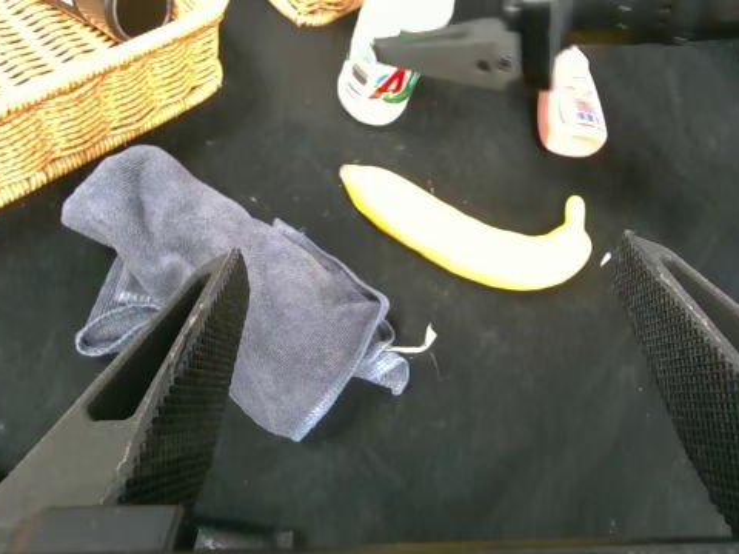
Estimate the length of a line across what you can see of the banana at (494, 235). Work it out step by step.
Physical span ≈ 15.8 cm
Opposite edges: (366, 217), (590, 250)
Span in the image = √((590 − 366)² + (250 − 217)²) = 226 px
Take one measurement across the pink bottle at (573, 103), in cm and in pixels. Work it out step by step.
Physical span ≈ 5.2 cm
Opposite edges: (537, 112), (598, 97)
Span in the image = √((598 − 537)² + (112 − 97)²) = 63 px
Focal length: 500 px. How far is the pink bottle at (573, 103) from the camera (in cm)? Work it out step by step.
Distance = focal length × physical span / span in the image = 500 × 5.2 / 63 = 41.3 cm
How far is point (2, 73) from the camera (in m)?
0.28
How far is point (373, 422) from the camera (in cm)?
27.9
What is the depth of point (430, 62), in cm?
26.5
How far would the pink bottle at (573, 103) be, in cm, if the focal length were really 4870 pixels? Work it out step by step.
Distance = focal length × physical span / span in the image = 4870 × 5.2 / 63 = 402.0 cm
